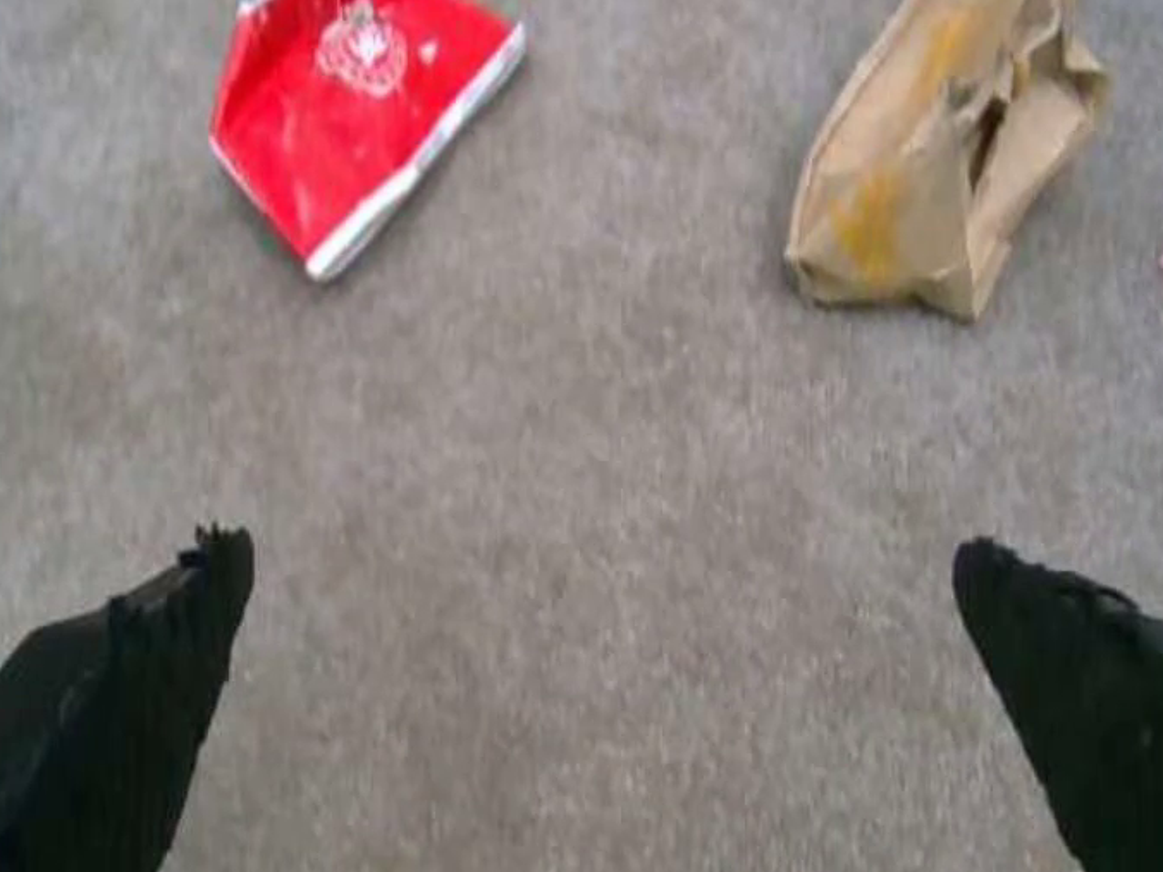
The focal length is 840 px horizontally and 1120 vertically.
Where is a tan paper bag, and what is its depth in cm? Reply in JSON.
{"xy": [943, 160], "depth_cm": 33.7}
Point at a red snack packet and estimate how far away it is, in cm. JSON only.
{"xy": [360, 93], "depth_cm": 37.7}
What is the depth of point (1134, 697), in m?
0.089
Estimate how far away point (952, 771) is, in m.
0.295
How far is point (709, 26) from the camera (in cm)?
46.5
